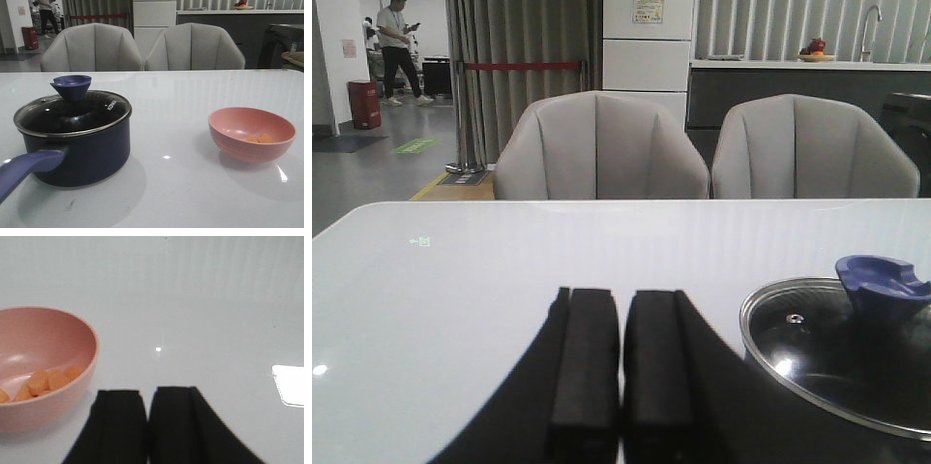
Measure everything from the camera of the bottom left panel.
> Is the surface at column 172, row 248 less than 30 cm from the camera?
no
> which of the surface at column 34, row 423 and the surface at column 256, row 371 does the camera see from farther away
the surface at column 256, row 371
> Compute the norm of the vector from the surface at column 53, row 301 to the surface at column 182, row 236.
34.0 cm
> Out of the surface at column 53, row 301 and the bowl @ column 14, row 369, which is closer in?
the bowl @ column 14, row 369
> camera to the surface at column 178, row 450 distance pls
8.3 cm
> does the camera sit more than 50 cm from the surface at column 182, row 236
yes
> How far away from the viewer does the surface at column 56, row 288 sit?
53.4 cm
